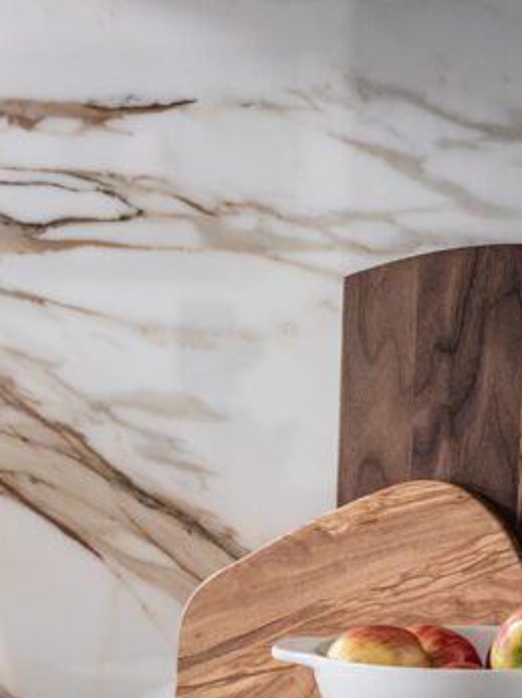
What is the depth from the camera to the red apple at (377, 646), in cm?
165.8
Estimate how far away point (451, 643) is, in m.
1.70
